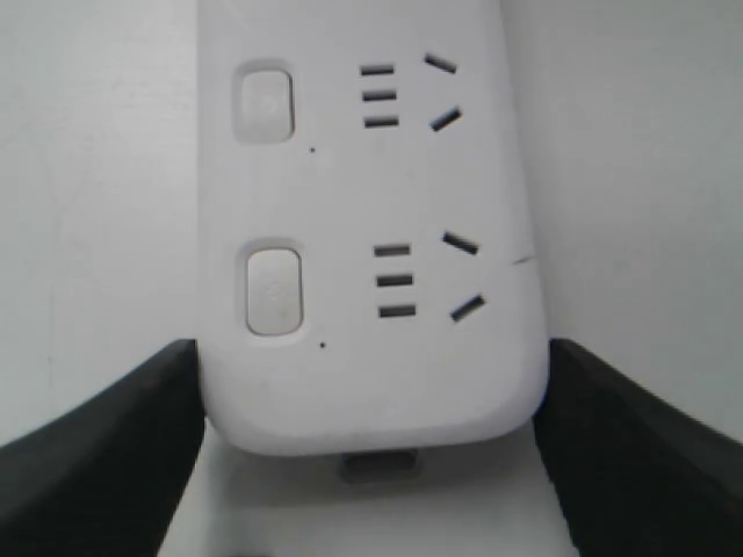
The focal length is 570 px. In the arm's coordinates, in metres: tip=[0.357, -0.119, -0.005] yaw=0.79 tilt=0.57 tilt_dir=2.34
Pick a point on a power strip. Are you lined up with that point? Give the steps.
Power strip: pixel (373, 319)
Spot straight below the gripper: (377, 405)
Offset right in the picture: about -0.002 m
Offset up in the picture: about 0.016 m
Picture right, in the arm's axes = (cos(yaw), sin(yaw)) = (cos(0.79), sin(0.79)) = (0.704, 0.710)
Picture up, in the arm's axes = (-sin(yaw), cos(yaw)) = (-0.710, 0.704)
Move = offset right * picture right + offset up * picture up = -0.002 * (0.704, 0.710) + 0.016 * (-0.710, 0.704) = (-0.013, 0.010) m
Goal = tip + move = (0.357, -0.119) + (-0.013, 0.010) = (0.344, -0.109) m
Length of the move = sqrt((-0.013)^2 + 0.010^2) = 0.016 m
Lined up (within 0.02 m)? 0.016 < 0.02, so yes
